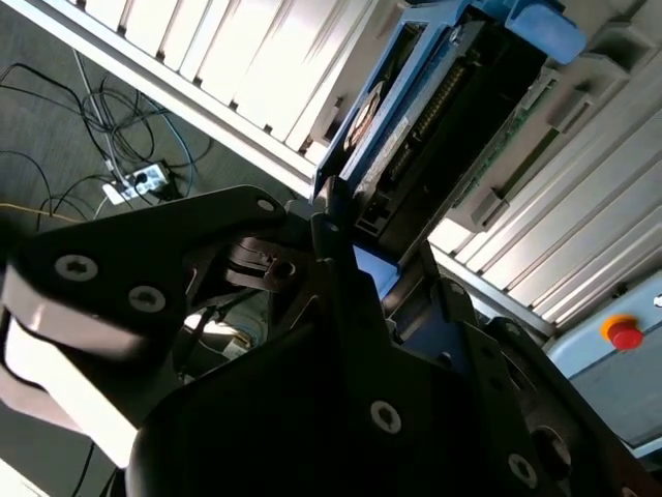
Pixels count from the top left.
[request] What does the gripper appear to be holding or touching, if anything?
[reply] A blue and black device
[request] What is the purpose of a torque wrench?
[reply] A torque wrench is used to tighten fasteners to a specified torque.
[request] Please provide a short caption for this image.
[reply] Black robot gripper at a blue-framed device
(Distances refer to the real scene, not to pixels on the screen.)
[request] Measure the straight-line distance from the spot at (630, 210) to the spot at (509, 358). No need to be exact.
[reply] 40 centimeters
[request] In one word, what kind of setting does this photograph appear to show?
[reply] Workshop
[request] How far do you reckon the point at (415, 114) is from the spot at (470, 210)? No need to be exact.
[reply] 32 centimeters
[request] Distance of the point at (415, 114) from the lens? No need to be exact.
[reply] 12 centimeters
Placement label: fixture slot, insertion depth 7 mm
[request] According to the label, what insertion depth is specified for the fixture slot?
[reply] 7 mm
